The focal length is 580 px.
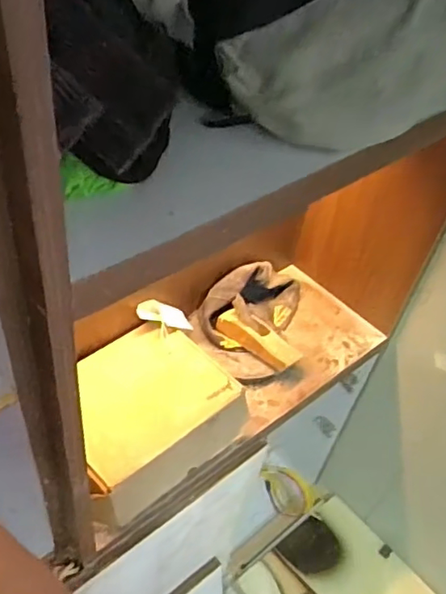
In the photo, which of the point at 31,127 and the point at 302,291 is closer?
the point at 31,127

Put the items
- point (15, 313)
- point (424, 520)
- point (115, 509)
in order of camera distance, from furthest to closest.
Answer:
point (424, 520)
point (115, 509)
point (15, 313)

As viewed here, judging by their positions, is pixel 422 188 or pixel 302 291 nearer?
pixel 422 188

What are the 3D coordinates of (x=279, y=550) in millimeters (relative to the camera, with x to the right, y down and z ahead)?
(143, 643, 1438)

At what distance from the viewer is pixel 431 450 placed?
1.196m

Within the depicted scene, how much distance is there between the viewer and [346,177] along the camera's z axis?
0.602 meters

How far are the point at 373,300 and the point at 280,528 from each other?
695 millimetres

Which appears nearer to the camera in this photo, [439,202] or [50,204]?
[50,204]

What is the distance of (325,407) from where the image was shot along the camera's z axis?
135.0 centimetres

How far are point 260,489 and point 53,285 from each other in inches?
47.73

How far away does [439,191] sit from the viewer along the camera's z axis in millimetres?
907

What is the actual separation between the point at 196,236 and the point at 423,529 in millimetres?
1158

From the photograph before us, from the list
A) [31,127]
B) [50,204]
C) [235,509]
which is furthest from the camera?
[235,509]

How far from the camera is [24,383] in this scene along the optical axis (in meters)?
0.487

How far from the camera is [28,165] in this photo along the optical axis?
327 millimetres

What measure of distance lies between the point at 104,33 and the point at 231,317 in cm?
65.2

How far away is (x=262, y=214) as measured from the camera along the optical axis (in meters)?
0.537

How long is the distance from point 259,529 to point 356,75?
1.215m

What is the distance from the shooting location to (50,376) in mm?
473

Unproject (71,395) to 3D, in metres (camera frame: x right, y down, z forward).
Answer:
(-0.134, 0.088, 0.503)

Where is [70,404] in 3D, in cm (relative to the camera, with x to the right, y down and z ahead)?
(-13.6, 9.7, 50.8)

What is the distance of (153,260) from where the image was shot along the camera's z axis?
0.470 metres

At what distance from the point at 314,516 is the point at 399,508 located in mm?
209
